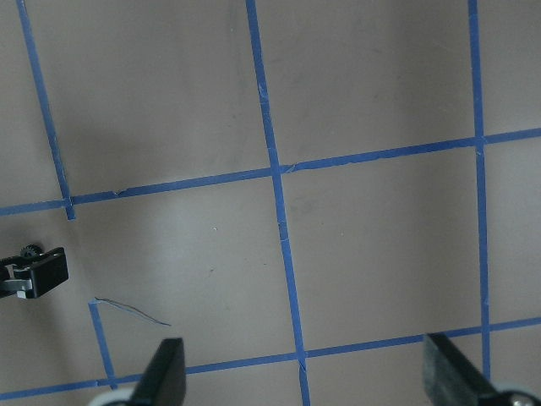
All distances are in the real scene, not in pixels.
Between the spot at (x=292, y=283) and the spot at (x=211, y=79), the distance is 26 centimetres.
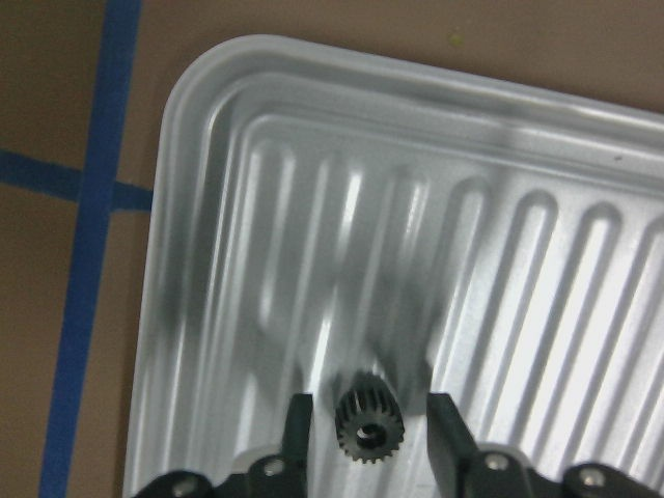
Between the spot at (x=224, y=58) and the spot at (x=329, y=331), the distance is 9 centimetres.
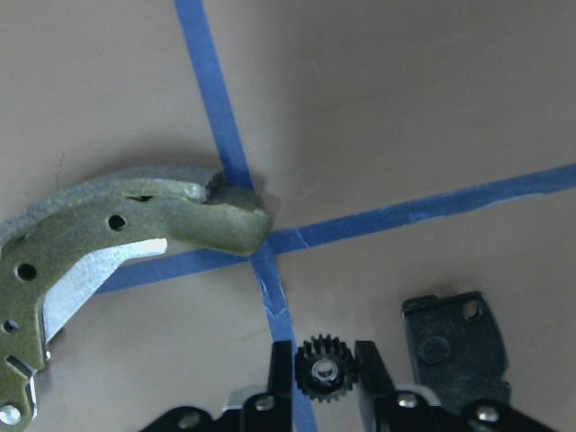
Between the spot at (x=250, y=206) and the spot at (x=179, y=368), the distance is 9 centimetres.
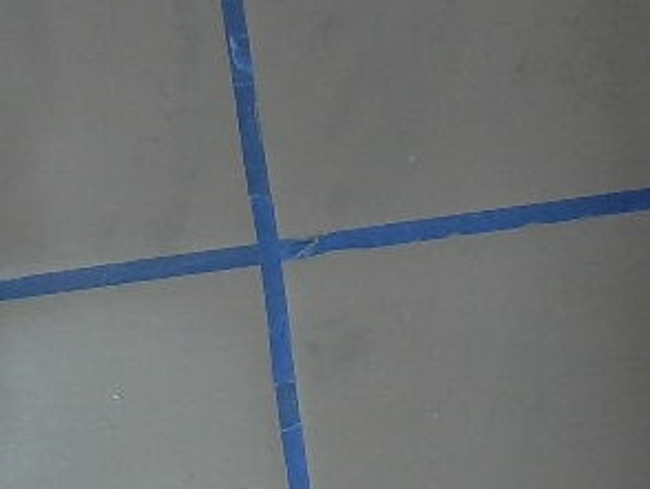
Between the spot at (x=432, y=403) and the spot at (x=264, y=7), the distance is 20 centimetres.
